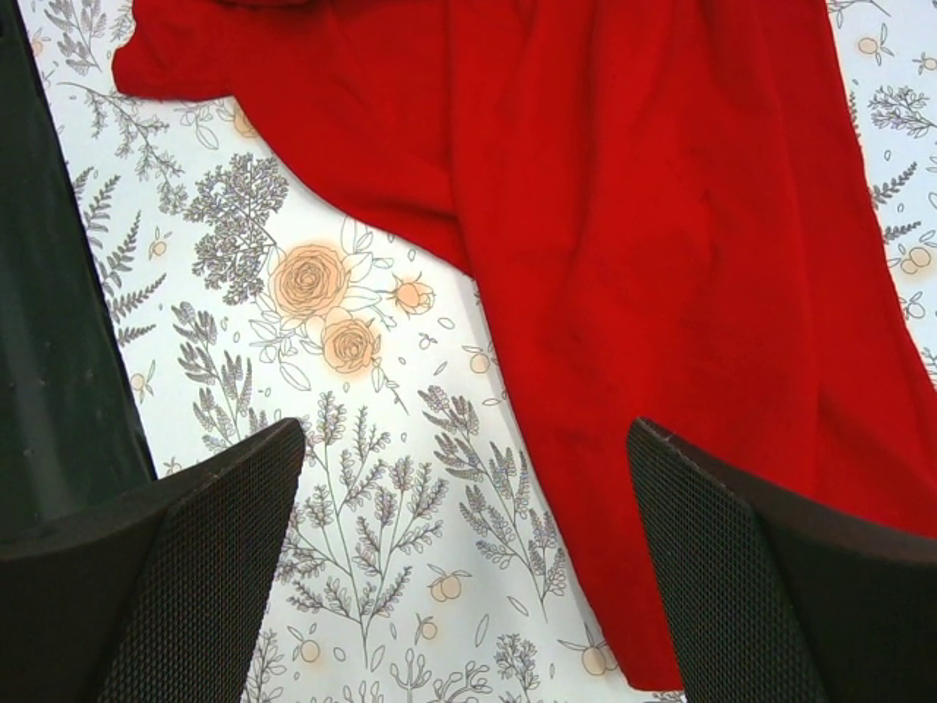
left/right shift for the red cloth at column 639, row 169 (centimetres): right: 7
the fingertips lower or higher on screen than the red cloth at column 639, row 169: lower
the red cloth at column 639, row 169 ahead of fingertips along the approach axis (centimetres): 14
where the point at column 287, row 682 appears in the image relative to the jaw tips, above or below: below
